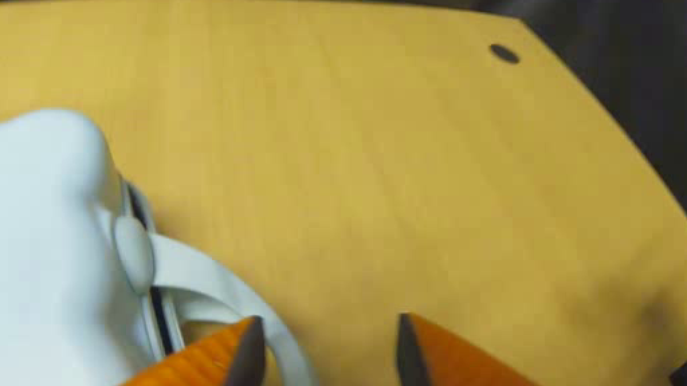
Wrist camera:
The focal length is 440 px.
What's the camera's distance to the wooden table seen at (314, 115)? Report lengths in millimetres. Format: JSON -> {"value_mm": 424}
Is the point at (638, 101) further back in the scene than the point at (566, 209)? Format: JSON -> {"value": true}
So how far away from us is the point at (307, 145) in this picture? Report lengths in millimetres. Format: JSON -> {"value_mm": 396}
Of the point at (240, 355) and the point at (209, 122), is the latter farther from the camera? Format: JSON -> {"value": true}
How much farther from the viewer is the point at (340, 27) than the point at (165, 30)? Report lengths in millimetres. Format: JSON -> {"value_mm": 96}
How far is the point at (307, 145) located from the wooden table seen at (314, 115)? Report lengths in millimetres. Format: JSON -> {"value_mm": 47}
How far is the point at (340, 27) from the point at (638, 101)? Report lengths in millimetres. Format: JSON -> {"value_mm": 625}
